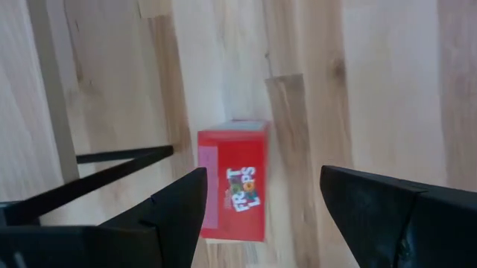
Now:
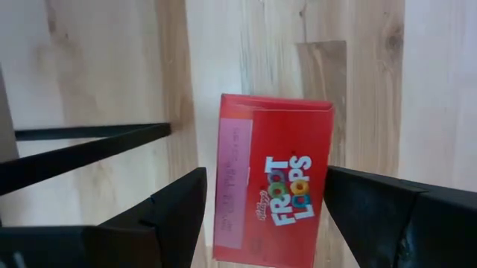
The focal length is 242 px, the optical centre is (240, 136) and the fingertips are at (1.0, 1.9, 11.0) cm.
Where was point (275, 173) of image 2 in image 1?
[233, 179]
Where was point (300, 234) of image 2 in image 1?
[252, 216]
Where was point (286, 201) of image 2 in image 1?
[242, 195]
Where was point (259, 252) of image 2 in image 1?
[229, 230]
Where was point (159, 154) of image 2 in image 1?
[165, 171]
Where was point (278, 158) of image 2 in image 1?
[234, 169]
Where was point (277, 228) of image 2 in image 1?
[238, 213]
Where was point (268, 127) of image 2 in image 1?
[227, 151]
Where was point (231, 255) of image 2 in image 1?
[212, 233]
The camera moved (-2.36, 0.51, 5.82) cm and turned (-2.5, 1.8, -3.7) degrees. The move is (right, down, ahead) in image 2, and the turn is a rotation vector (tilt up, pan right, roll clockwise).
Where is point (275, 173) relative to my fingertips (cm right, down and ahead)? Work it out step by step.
In image 1: (233, 179)
Lens distortion: small
With the camera's turn undone = (233, 179) rotated by (2.5, -1.8, 3.7) degrees = (223, 167)
Shift in x = 223 - 275 = -52 px
Pixels from centre = 223 - 240 = -17 px
Depth = (focal length · move right - pixels from centre · move ahead) / shift = (242 · (-2.36) - (-17) · 5.82) / (-52) = (-571.12 - (-98.94)) / (-52) = -472.18 / (-52) = 9.1 cm
Right of the camera = (x - centre x) · depth / focal length = (275 - 240) · 9.1 / 242 = 1.3 cm
Down from the camera = (y - centre y) · depth / focal length = (173 - 136) · 9.1 / 242 = 1.4 cm
From the fingertips = (right, down, depth) - fingertips = (1.3, 1.4, 9.1) - (1.0, 1.9, 11.0) = (0.3, -0.5, -1.9) cm
If I closed now, would that point be between the fingertips? maybe
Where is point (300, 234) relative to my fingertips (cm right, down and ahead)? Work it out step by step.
In image 1: (252, 216)
Lens distortion: small
With the camera's turn undone = (252, 216) rotated by (2.5, -1.8, 3.7) degrees = (240, 205)
Shift in x = 240 - 300 = -60 px
Pixels from centre = 240 - 240 = 0 px
Depth = (focal length · move right - pixels from centre · move ahead) / shift = (242 · (-2.36) - 0 · 5.82) / (-60) = (-571.12 - 0) / (-60) = -571.12 / (-60) = 9.5 cm
Right of the camera = (x - centre x) · depth / focal length = (300 - 240) · 9.5 / 242 = 2.4 cm
Down from the camera = (y - centre y) · depth / focal length = (234 - 136) · 9.5 / 242 = 3.8 cm
From the fingertips = (right, down, depth) - fingertips = (2.4, 3.8, 9.5) - (1.0, 1.9, 11.0) = (1.4, 1.9, -1.5) cm
If I closed now, would that point be between the fingertips? maybe
